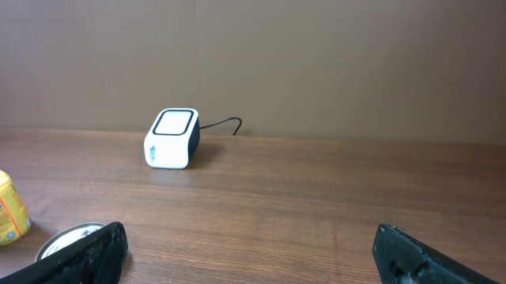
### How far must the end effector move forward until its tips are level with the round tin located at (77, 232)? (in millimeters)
About 163 millimeters along the axis.

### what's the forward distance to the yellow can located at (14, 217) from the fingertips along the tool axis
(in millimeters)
Estimated 191 millimeters.

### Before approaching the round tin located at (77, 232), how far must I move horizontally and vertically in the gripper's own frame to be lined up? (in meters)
The gripper should go 0.212 meters left and 0.159 meters down.

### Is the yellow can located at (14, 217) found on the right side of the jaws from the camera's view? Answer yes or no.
No

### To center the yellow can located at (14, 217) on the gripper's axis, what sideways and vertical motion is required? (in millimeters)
Move 315 millimeters left and 162 millimeters down.

